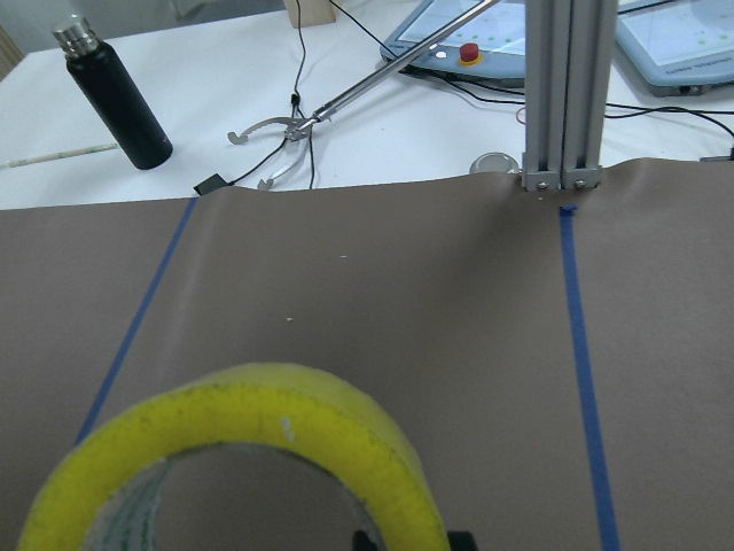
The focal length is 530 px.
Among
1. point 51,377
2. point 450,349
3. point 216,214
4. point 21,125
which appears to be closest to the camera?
point 450,349

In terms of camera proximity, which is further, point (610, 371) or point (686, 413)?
point (610, 371)

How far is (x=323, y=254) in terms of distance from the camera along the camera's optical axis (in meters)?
0.511

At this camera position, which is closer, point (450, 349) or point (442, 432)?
point (442, 432)

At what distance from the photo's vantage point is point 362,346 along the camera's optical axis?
43.6 centimetres

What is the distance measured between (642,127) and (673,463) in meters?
0.482

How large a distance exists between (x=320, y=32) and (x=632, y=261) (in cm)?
82.4

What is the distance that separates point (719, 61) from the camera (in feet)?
2.229

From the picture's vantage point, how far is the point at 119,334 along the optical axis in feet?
1.657

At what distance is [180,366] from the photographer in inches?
18.30

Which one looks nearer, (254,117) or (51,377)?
(51,377)

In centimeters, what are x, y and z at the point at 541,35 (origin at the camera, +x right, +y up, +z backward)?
(12.8, 17.5, -38.9)

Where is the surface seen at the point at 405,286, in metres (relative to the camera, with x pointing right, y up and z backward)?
(0.034, -0.011, -0.465)

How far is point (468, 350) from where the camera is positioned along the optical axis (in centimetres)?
41.1

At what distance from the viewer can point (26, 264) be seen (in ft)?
1.992

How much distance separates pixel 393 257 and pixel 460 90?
0.436m

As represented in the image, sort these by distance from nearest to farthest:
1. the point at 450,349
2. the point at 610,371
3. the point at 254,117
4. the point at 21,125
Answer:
the point at 610,371
the point at 450,349
the point at 254,117
the point at 21,125

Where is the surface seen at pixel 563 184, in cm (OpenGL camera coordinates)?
(18.1, 8.2, -48.7)

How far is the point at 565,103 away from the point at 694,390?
23.6 cm

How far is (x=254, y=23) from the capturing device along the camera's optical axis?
113.3cm

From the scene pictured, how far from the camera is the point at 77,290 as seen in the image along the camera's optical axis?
55.8cm

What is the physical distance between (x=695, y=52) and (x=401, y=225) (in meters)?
0.511

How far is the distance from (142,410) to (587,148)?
44.1 centimetres
